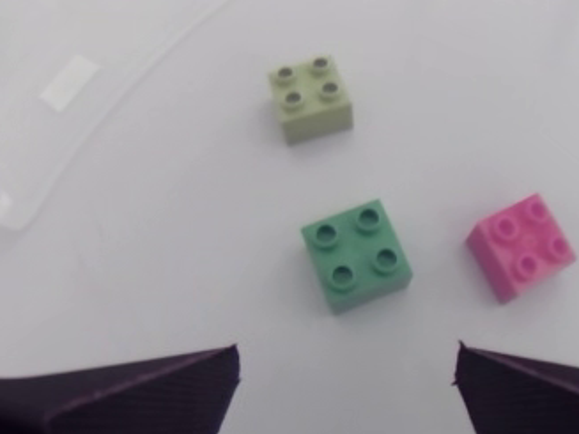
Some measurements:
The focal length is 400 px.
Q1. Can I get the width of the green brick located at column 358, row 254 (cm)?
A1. 3.1 cm

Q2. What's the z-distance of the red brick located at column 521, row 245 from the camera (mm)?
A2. 140 mm

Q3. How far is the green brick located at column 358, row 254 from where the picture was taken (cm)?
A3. 14.1 cm

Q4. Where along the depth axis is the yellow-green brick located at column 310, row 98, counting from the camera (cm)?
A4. 16.2 cm

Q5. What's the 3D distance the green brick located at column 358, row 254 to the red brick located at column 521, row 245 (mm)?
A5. 61 mm

